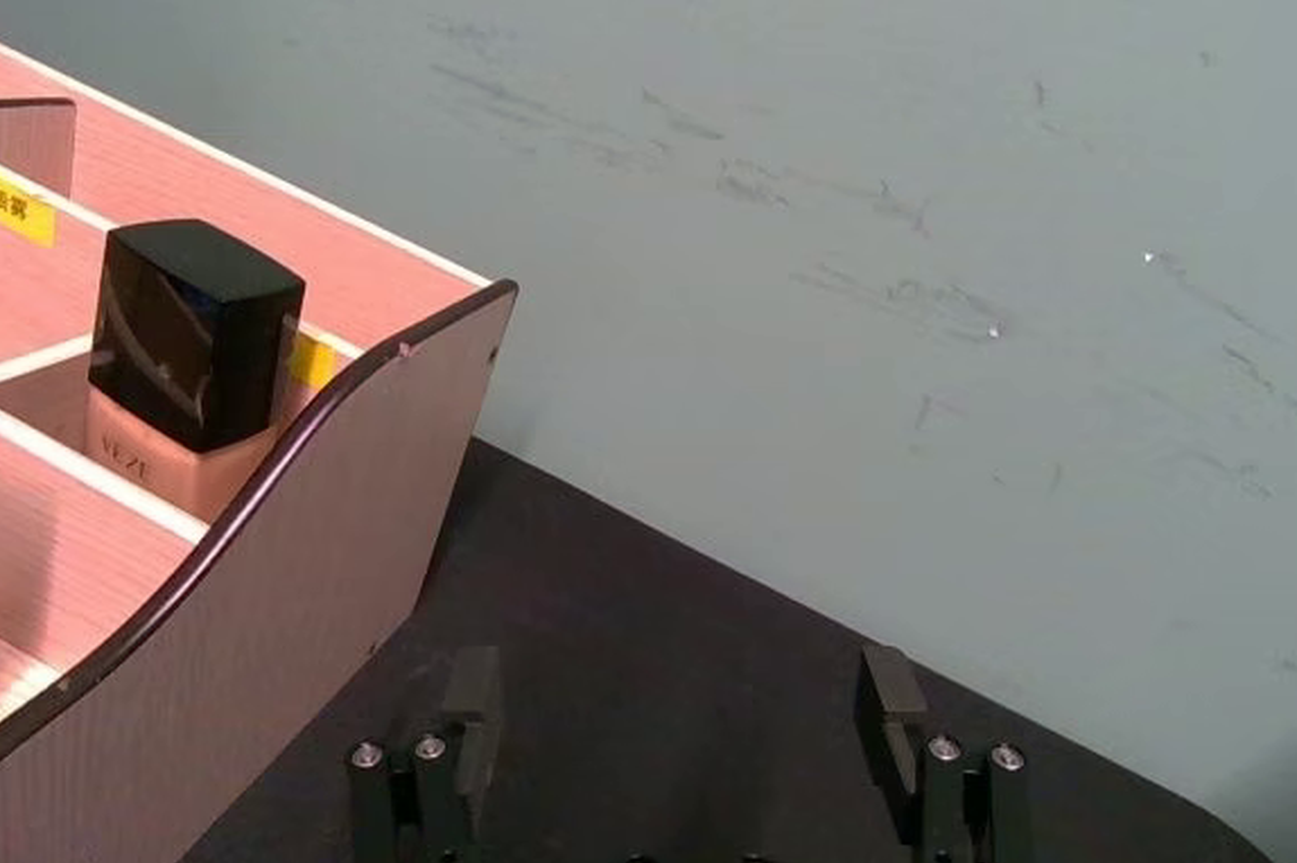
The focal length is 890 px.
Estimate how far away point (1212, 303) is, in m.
0.336
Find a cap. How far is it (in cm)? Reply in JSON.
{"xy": [199, 312], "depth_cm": 18.9}
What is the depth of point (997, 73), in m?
0.333
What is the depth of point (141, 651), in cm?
16.3
